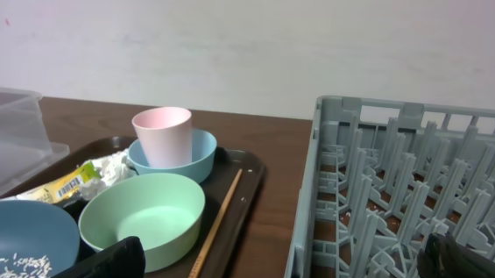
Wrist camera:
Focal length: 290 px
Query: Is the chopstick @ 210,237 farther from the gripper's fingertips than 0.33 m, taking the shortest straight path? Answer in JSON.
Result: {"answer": false}
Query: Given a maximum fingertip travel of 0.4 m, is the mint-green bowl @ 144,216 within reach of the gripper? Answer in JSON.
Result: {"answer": true}
